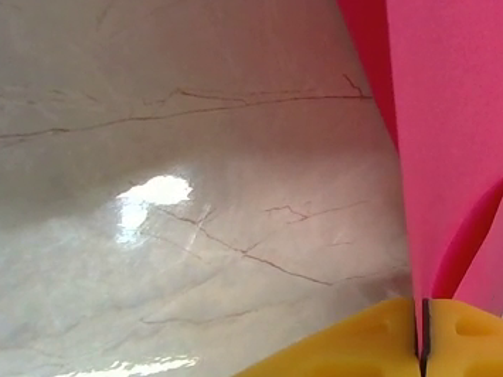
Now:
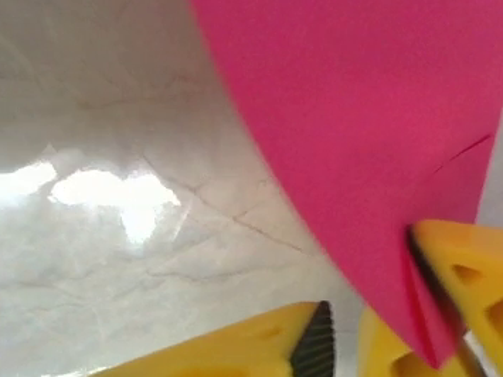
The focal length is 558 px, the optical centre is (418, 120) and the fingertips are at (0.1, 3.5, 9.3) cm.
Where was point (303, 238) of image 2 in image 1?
[320, 268]
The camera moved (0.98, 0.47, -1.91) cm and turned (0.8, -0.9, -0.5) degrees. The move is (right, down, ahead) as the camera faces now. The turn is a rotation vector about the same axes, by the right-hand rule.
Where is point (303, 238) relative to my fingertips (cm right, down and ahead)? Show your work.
Same point in image 1: (320, 268)
Lens distortion: small
Without the rotation = (320, 268) rotated by (-0.8, 0.9, 0.5) degrees = (327, 275)
Shift in y = 275 - 238 = 37 px
Pixels from centre = 275 - 120 = 155 px
Depth = (focal length * move down - pixels from centre * move ahead) / shift = (558 * 0.47 - 155 * (-1.91)) / 37 = (262.26 - (-296.05)) / 37 = 558.31 / 37 = 15.1 cm
Right of the camera = (x - centre x) * depth / focal length = (303 - 418) * 15.1 / 558 = -3.1 cm
Down from the camera = (y - centre y) * depth / focal length = (238 - 120) * 15.1 / 558 = 3.2 cm
Offset = (right, down, depth) - fingertips = (-3.1, 3.2, 15.1) - (0.1, 3.5, 9.3) = (-3.2, -0.3, 5.8) cm
If I closed now, would that point be between the fingertips? no
